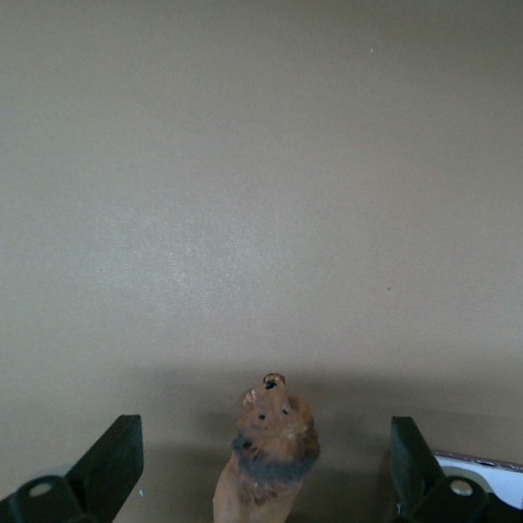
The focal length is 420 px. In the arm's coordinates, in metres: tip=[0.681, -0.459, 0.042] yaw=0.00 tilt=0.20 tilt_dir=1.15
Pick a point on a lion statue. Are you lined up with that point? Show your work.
Lion statue: pixel (268, 462)
Where the gripper would land: (267, 425)
Error right in the picture ≈ 0.000 m
Error up in the picture ≈ -0.011 m
Picture right, in the arm's axes = (cos(yaw), sin(yaw)) = (cos(0.00), sin(0.00)) = (1.000, 0.000)
Picture up, in the arm's axes = (-sin(yaw), cos(yaw)) = (0.000, 1.000)
Move = error right * picture right + error up * picture up = 0.000 * (1.000, 0.000) + (-0.011) * (0.000, 1.000) = (0.000, -0.011) m
New position = tip + move = (0.681, -0.459) + (0.000, -0.011) = (0.681, -0.470) m
Length of the move = sqrt(0.000^2 + (-0.011)^2) = 0.011 m
Lined up (within 0.02 m)? 0.011 < 0.02, so yes
